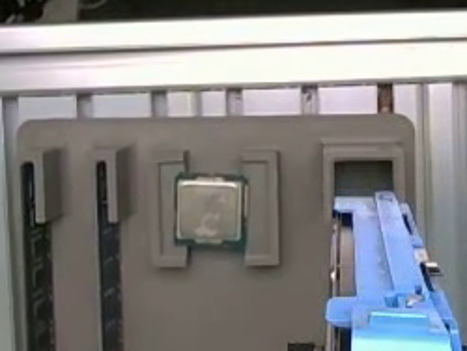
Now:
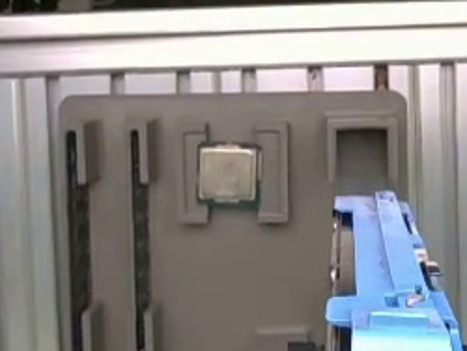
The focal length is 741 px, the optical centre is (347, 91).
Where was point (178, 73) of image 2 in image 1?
[153, 94]
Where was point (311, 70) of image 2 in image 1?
[305, 90]
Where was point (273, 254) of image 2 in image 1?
[262, 301]
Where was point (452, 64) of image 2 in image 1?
[466, 83]
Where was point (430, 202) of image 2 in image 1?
[442, 240]
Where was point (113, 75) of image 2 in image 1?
[79, 96]
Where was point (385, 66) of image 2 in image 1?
[390, 85]
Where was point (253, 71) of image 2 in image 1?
[239, 92]
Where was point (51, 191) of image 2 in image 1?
[9, 227]
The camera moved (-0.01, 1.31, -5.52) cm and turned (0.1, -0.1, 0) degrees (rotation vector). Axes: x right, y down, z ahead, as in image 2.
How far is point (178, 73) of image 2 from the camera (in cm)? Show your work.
In image 1: (153, 94)
Lens distortion: small
With the camera's turn undone = (153, 94) rotated by (-0.1, 0.1, 0) degrees = (154, 95)
Shift in x = 154 - 178 = -24 px
Pixels from centre = 154 - 347 = -193 px
Depth = (focal length * move right - pixels from centre * move ahead) / shift = (741 * (-0.01) - (-193) * (-5.52)) / (-24) = (-7.41 - 1065.36) / (-24) = -1072.77 / (-24) = 44.7 cm
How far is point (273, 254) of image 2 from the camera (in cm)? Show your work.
In image 1: (262, 301)
Lens distortion: small
With the camera's turn undone = (262, 301) rotated by (-0.1, 0.1, 0) degrees = (263, 302)
Shift in y = 302 - 254 = 48 px
Pixels from centre = 302 - 91 = 211 px
Depth = (focal length * move down - pixels from centre * move ahead) / shift = (741 * 1.31 - 211 * (-5.52)) / 48 = (970.71 - (-1164.72)) / 48 = 2135.43 / 48 = 44.5 cm
